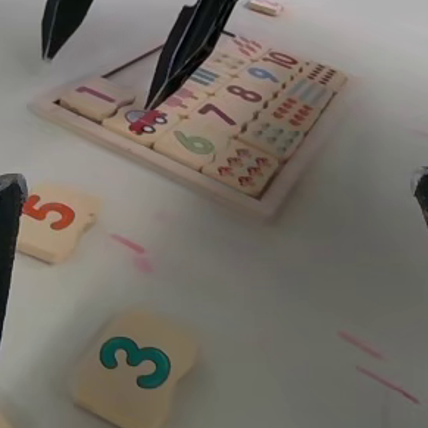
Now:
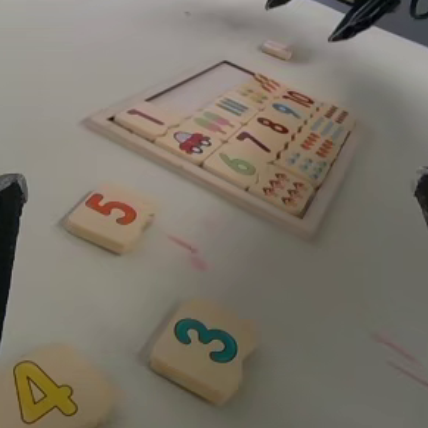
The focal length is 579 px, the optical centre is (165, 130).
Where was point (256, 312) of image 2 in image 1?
[202, 319]
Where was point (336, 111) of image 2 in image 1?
[322, 70]
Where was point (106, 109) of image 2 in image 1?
[54, 91]
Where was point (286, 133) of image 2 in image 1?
[258, 101]
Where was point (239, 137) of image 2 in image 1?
[201, 110]
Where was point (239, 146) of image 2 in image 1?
[199, 121]
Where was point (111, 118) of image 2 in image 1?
[57, 101]
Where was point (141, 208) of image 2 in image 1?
[81, 207]
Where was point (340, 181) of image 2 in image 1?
[318, 152]
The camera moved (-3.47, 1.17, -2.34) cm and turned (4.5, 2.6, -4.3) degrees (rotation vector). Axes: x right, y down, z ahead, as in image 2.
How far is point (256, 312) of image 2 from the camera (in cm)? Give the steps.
Same point in image 1: (202, 319)
Lens distortion: small
With the camera's turn undone = (202, 319) rotated by (-4.5, -2.6, 4.3) degrees = (160, 372)
Disparity in x = 160 - 256 = -96 px
Pixels from centre = 160 - 165 = -5 px
Depth = (focal length * move right - pixels from centre * move ahead) / disparity = (579 * (-3.47) - (-5) * (-2.34)) / (-96) = (-2009.13 - 11.7) / (-96) = -2020.83 / (-96) = 21.1 cm
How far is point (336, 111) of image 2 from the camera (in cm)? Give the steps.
Same point in image 1: (322, 70)
Lens distortion: small
With the camera's turn undone = (322, 70) rotated by (-4.5, -2.6, 4.3) degrees = (296, 127)
Disparity in x = 296 - 336 = -40 px
Pixels from centre = 296 - 165 = 131 px
Depth = (focal length * move right - pixels from centre * move ahead) / disparity = (579 * (-3.47) - 131 * (-2.34)) / (-40) = (-2009.13 - (-306.54)) / (-40) = -1702.59 / (-40) = 42.6 cm
